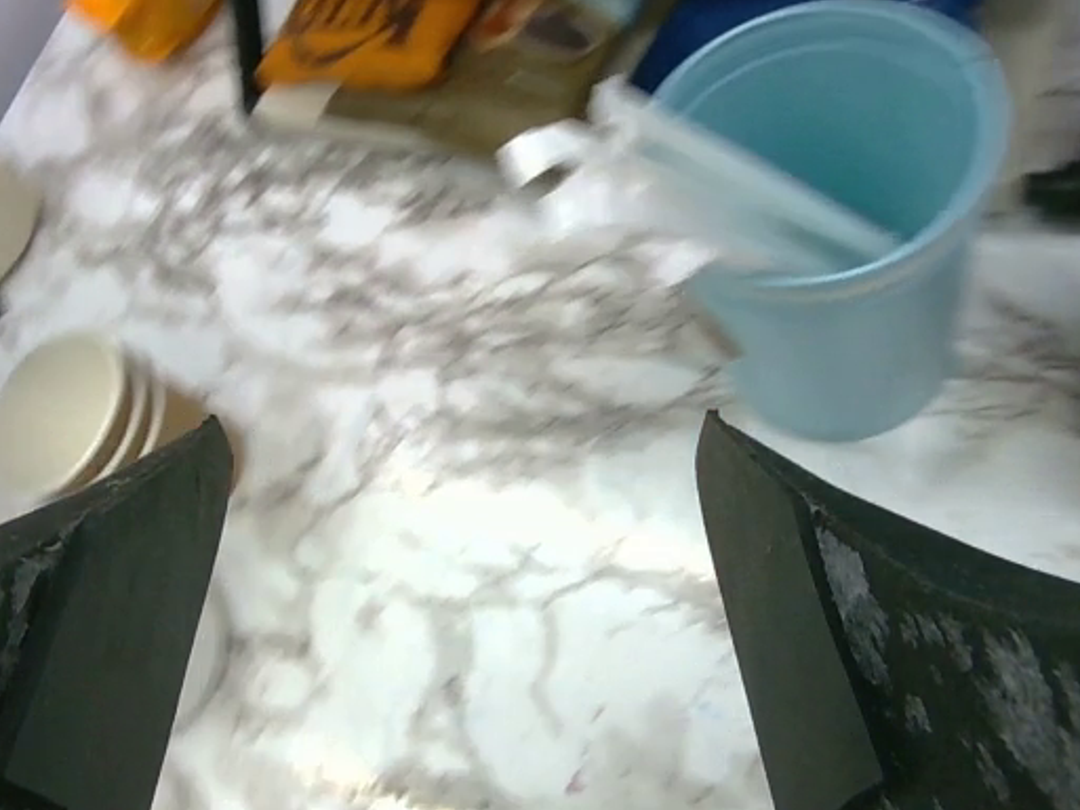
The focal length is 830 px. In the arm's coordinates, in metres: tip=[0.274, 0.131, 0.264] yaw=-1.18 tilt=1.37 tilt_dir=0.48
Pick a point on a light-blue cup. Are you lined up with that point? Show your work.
Light-blue cup: at (870, 97)
Where the gripper would land, going straight down: (709, 626)
Error right in the image ≈ 0.098 m
Error up in the image ≈ 0.157 m
Image right, in the arm's axes = (cos(yaw), sin(yaw)) = (cos(-1.18), sin(-1.18)) = (0.381, -0.925)
Image up, in the arm's axes = (-sin(yaw), cos(yaw)) = (0.925, 0.381)
Move = error right × image right + error up × image up = 0.098 × (0.381, -0.925) + 0.157 × (0.925, 0.381) = (0.183, -0.031) m
New position = tip + move = (0.274, 0.131) + (0.183, -0.031) = (0.457, 0.100) m
Distance to move = √(0.183² + (-0.031)²) = 0.186 m
Lined up (within 0.02 m)? 0.186 ≥ 0.02, so no
